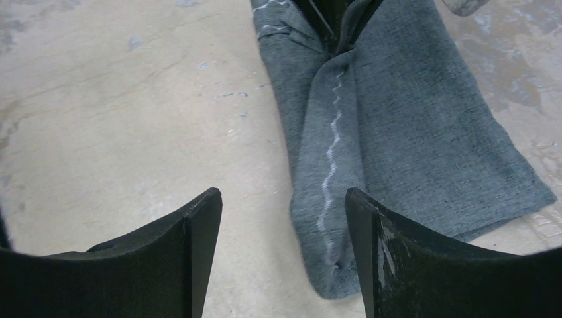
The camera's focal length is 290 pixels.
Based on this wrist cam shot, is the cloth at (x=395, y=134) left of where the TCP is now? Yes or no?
no
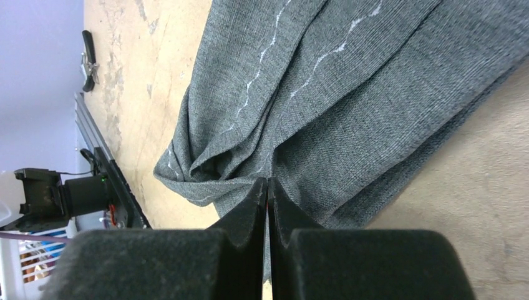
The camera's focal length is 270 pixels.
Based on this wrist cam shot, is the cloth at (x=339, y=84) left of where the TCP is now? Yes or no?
no
